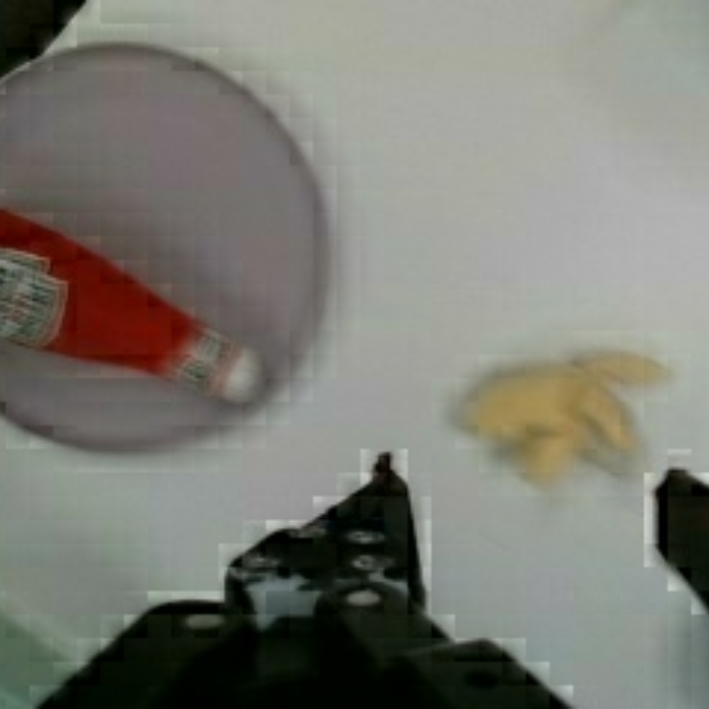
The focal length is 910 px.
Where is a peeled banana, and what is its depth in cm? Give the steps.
Position in the image: (556, 412)
Endpoints: (554, 365), (585, 451)
Size in the image = √((585 − 554)² + (451 − 365)²) = 91 px
Real size ≈ 5.7 cm
Depth = focal length × real size / size in the image = 910 × 5.7 / 91 = 57.0 cm
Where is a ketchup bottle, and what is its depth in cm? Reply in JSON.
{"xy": [69, 311], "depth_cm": 52.5}
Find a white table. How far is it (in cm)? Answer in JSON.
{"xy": [639, 178], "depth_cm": 57.6}
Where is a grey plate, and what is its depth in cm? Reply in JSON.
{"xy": [152, 146], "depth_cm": 55.5}
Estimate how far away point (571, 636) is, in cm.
57.6
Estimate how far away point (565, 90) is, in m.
0.57
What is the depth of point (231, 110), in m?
0.56
